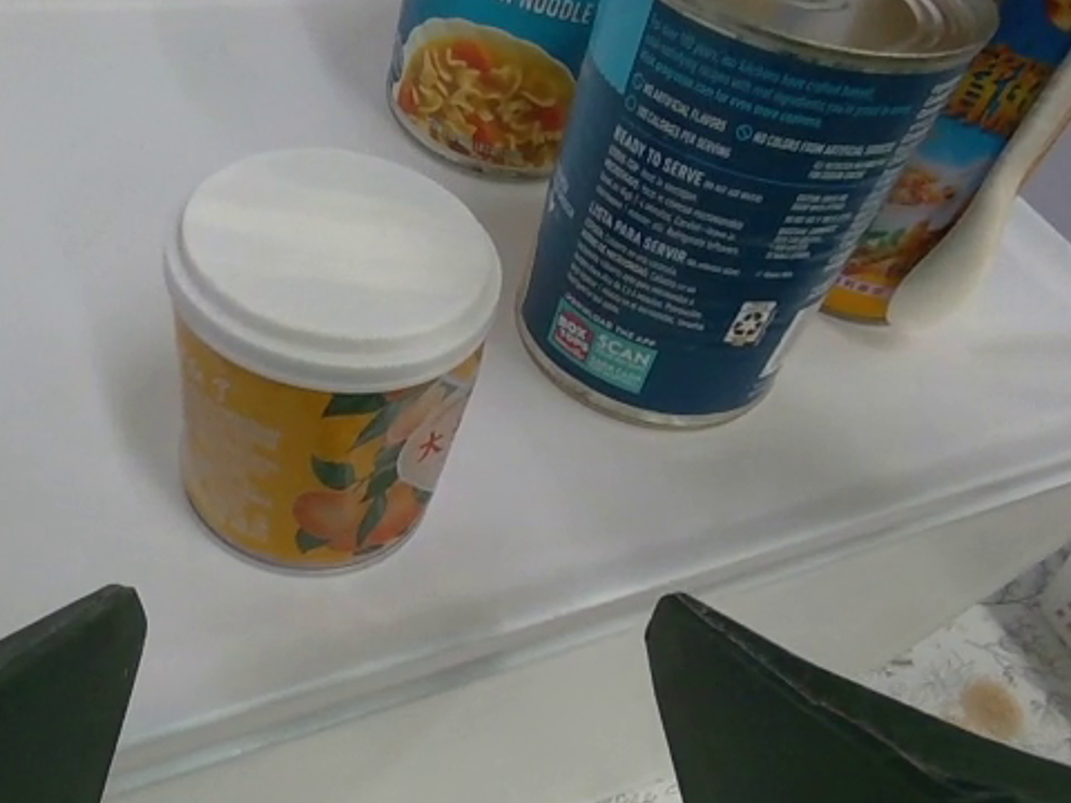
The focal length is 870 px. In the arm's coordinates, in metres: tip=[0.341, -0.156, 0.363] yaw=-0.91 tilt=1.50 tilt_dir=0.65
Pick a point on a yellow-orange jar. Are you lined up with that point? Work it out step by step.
Yellow-orange jar: at (335, 279)
Where the gripper would land if lowered vertically: (353, 731)
Gap right in the picture ≈ -0.012 m
Gap up in the picture ≈ 0.054 m
Picture right, in the arm's axes = (cos(yaw), sin(yaw)) = (cos(-0.91), sin(-0.91)) = (0.614, -0.790)
Picture up, in the arm's axes = (-sin(yaw), cos(yaw)) = (0.790, 0.614)
Move = gap right * picture right + gap up * picture up = -0.012 * (0.614, -0.790) + 0.054 * (0.790, 0.614) = (0.035, 0.043) m
Goal = tip + move = (0.341, -0.156) + (0.035, 0.043) = (0.376, -0.113) m
Length of the move = sqrt(0.035^2 + 0.043^2) = 0.055 m
Lined up (within 0.02 m)? 0.055 >= 0.02, so no
